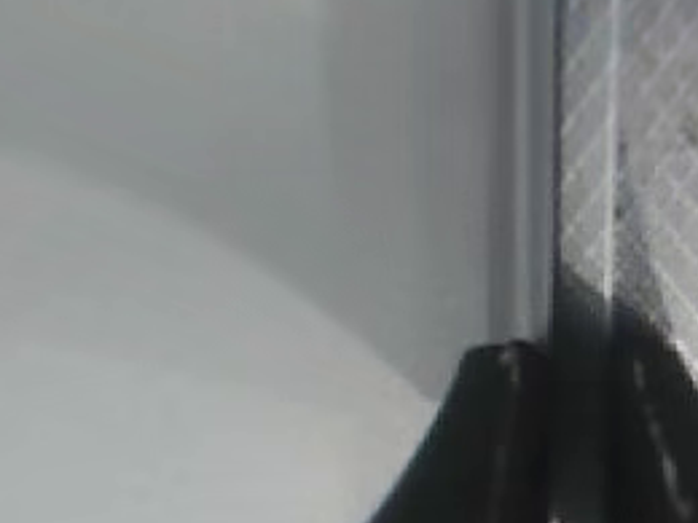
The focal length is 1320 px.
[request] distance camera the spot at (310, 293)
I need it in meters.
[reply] Approximately 0.123 meters.
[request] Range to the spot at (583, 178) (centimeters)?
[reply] Approximately 10.9 centimeters.
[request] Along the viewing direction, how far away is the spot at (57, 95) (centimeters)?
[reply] Approximately 11.2 centimeters.
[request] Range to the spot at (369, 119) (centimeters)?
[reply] Approximately 11.6 centimeters.
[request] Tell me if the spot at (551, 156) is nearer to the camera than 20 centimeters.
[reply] Yes.
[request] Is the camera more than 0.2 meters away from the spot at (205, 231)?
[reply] No.
